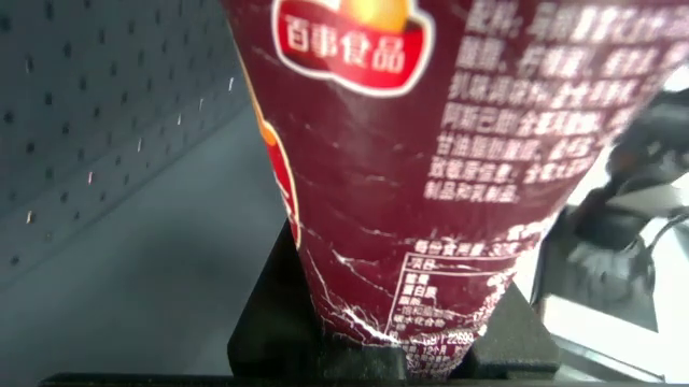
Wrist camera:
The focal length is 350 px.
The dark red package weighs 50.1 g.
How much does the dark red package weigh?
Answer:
50.1 g
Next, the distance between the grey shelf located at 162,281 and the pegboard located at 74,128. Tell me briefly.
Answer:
My estimate is 12.7 centimetres.
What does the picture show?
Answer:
A dark red package with white Chinese text and a red and yellow logo is held up close to the camera between black gripper fingers, near a grey metal shelf with a perforated panel.
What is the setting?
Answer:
It is beside a grey metal shelf with a perforated back panel.
